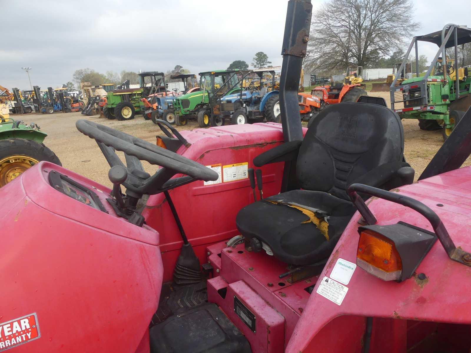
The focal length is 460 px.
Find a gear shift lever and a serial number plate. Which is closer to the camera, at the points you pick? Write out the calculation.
Gear shift lever: pixel (117, 181), depth ≈ 134.3 cm
Serial number plate: pixel (244, 314), depth ≈ 172.4 cm
Depths: 134.3 < 172.4
Closer to the camera: gear shift lever
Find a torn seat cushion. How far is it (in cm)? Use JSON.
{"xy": [293, 227], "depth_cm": 180.8}
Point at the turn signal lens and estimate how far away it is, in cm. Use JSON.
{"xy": [379, 256], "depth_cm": 116.9}
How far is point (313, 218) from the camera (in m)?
1.82
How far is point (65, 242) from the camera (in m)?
1.30
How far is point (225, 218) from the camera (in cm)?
223.4
